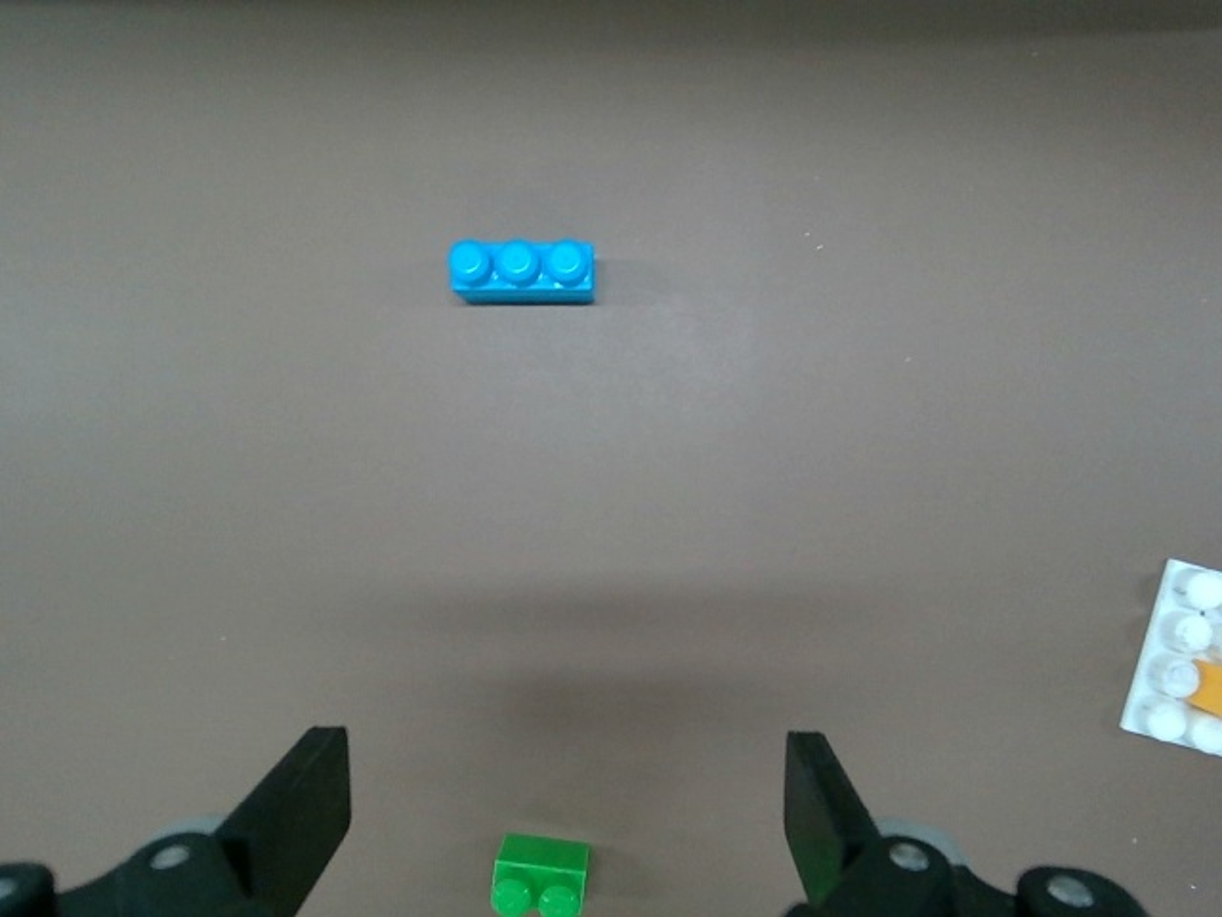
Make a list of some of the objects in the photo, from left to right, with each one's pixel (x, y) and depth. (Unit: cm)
1. blue toy brick: [510, 272]; 48.2 cm
2. green toy brick: [547, 875]; 50.0 cm
3. white toy brick: [1182, 640]; 51.2 cm

